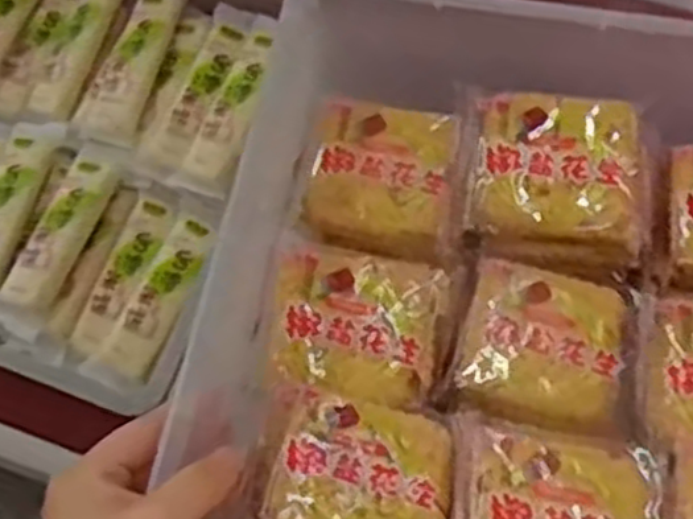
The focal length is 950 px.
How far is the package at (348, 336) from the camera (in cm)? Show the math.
Edge pixels: (273, 309), (435, 340)
Real span ≈ 7.7 cm
Apparent span = sqrt((435 - 273)^2 + (340 - 309)^2) = 165 px
Distance from the camera = focal length * real span / apparent span = 950 * 7.7 / 165 = 44.3 cm
